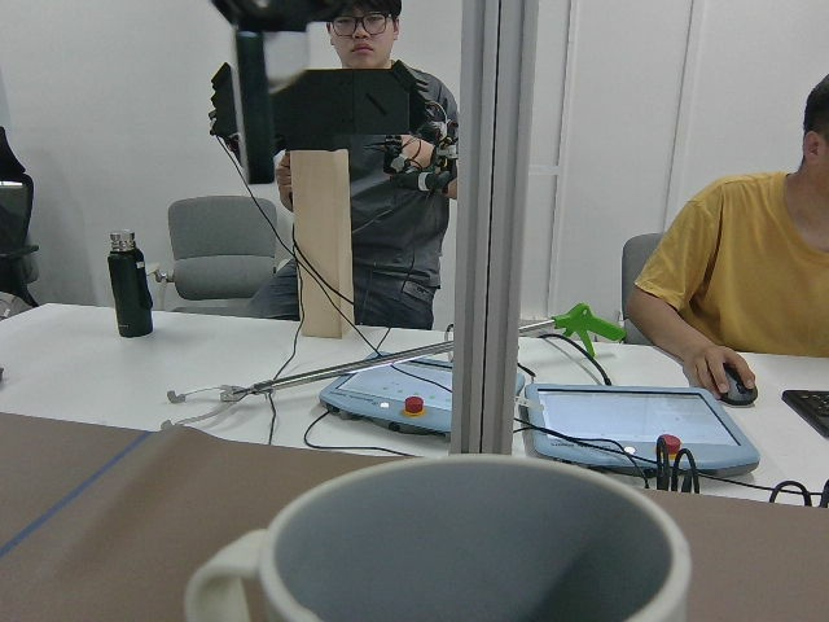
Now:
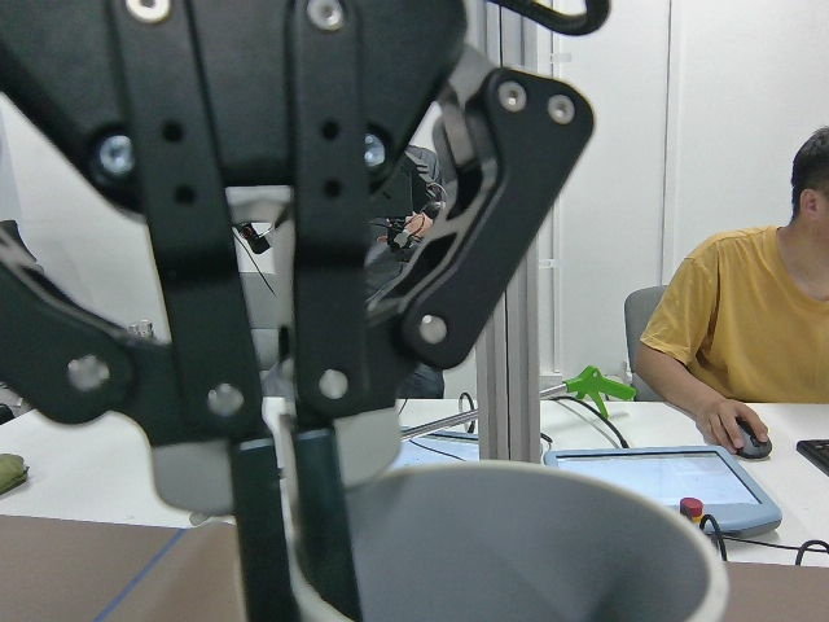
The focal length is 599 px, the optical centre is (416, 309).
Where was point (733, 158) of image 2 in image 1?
[750, 106]
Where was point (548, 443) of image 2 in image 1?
[531, 377]
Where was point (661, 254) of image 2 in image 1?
[665, 202]
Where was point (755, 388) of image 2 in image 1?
[746, 337]
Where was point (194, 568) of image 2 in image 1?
[157, 469]
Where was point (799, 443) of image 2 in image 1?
[785, 393]
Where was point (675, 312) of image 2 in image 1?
[673, 257]
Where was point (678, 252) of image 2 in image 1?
[682, 201]
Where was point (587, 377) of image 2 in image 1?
[576, 315]
